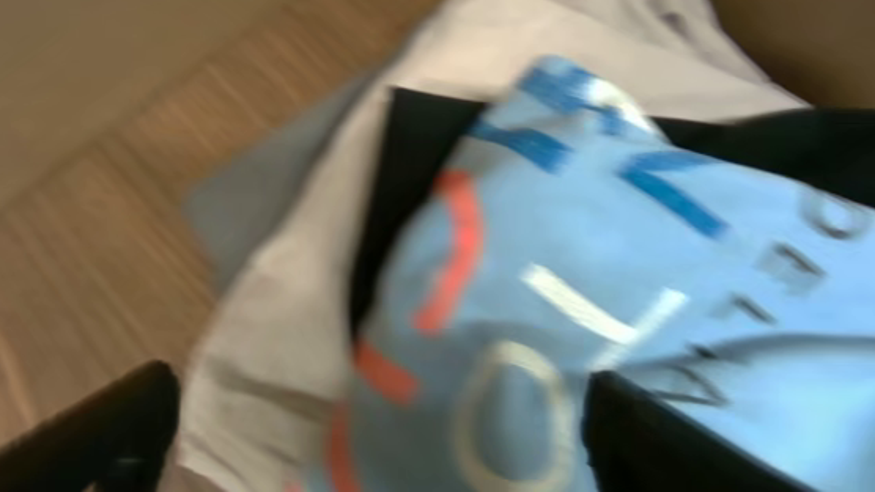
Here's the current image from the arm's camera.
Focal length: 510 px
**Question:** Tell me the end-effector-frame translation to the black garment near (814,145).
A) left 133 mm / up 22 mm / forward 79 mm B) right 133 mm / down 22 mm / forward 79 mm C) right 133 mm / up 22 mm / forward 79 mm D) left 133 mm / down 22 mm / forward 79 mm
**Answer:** C

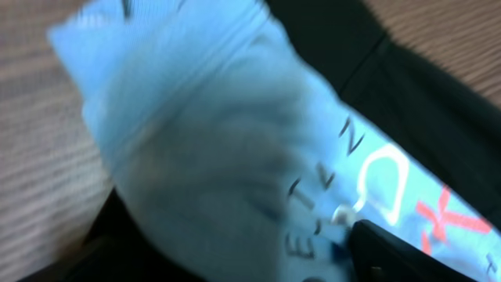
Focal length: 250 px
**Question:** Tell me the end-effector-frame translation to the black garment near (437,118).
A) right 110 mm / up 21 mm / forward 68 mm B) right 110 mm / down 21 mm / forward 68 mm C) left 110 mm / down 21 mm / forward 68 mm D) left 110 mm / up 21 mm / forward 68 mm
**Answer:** A

